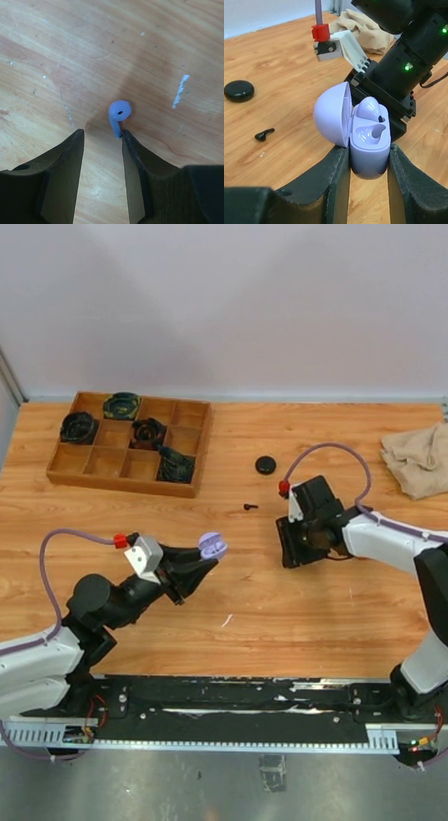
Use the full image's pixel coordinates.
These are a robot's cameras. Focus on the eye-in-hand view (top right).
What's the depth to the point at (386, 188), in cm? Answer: 34.1 cm
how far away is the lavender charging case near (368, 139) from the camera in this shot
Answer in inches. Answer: 5.0 in
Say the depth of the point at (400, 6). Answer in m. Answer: 0.255 m
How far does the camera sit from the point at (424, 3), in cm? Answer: 25.3 cm
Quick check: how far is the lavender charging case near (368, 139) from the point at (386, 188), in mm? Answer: 238 mm
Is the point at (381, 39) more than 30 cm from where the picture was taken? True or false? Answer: True
